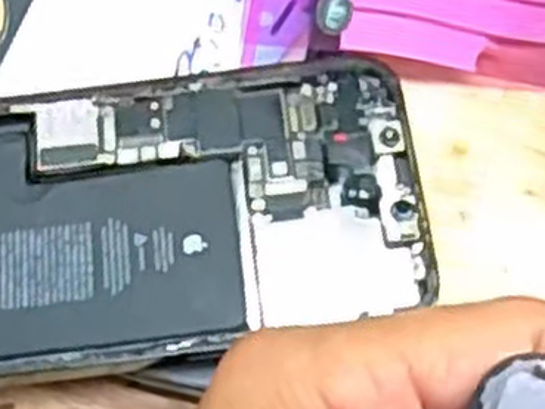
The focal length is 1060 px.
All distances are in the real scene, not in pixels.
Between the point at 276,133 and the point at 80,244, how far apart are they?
2.27 inches

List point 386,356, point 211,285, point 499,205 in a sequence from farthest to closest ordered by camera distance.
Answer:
point 499,205 → point 211,285 → point 386,356

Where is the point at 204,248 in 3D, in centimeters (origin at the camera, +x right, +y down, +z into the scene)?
(-1.7, 1.1, 25.9)

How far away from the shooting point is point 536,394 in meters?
0.167

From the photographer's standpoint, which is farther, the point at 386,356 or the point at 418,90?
the point at 418,90

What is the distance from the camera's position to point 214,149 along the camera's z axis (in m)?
0.272

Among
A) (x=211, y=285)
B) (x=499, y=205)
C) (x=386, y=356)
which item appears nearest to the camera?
(x=386, y=356)

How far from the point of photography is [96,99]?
28.1 cm

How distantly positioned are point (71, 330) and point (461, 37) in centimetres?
13.7

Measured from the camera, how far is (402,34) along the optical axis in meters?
0.298

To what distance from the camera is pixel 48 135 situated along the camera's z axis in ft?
0.903

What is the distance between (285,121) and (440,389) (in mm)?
120

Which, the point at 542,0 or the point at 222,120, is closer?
the point at 222,120

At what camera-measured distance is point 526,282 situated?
277 mm

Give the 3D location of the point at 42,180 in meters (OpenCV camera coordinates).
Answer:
(-0.059, -0.006, 0.269)

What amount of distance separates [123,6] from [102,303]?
0.105 m

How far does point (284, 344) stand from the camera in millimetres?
168

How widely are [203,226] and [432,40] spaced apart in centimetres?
8.9

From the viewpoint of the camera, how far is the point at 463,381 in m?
0.169

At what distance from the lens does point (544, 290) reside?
0.904 ft

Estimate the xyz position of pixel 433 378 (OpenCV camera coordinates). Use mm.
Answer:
(26, 28, 168)

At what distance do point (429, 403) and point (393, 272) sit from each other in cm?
8.7
